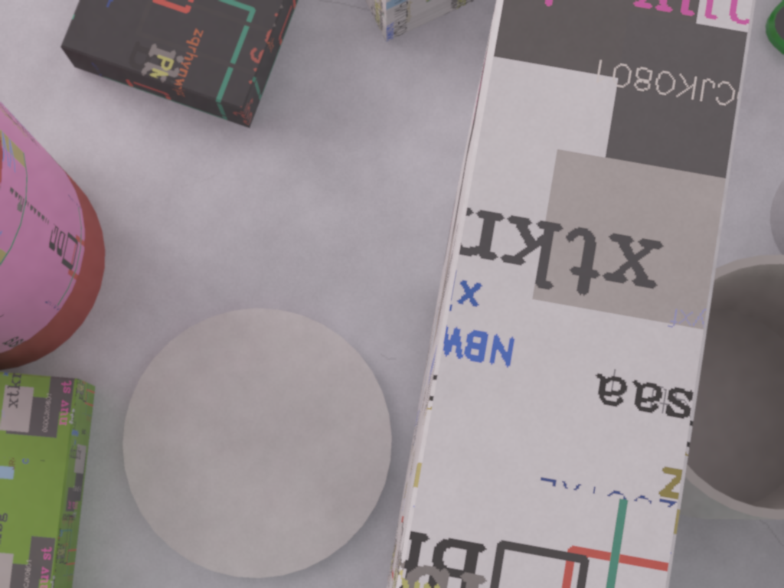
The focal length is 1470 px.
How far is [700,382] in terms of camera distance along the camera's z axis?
56.5 cm

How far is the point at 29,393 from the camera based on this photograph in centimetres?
53.5

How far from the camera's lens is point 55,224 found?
1.608 ft

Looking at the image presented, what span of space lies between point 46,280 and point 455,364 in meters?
0.240

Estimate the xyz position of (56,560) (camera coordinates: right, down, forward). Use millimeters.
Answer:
(-120, 95, 526)

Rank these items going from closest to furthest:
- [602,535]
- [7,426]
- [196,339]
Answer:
[602,535] < [7,426] < [196,339]

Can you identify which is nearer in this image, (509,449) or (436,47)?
(509,449)

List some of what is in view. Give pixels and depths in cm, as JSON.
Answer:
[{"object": "coaster", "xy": [256, 442], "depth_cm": 56.1}]

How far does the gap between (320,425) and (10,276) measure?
0.485ft

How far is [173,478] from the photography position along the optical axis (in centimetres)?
55.9

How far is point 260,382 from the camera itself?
0.565 meters

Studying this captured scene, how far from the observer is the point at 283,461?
560 millimetres

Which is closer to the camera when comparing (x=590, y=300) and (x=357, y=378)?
(x=590, y=300)

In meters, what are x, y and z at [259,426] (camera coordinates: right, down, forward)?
(-0.051, 0.051, 0.562)

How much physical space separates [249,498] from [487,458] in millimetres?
276

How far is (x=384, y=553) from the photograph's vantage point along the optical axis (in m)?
0.559

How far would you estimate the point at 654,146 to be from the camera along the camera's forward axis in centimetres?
30.5

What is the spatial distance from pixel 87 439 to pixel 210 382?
2.02 inches
